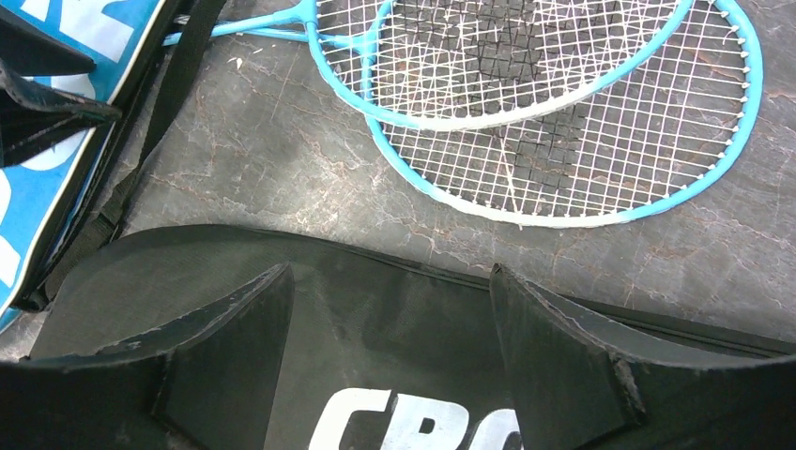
How far do the arm's fingertips sit from the black webbing strap? [mm] Roughly is fine. Answer: 277 mm
Ignoring left-right and up-down, how far ahead of the fingers along the approach axis is the blue cover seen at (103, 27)? [mm] Roughly is fine. Answer: 222 mm
From the jaws, how far left or right is the blue cover? [mm] Roughly is fine. Answer: left: 216 mm
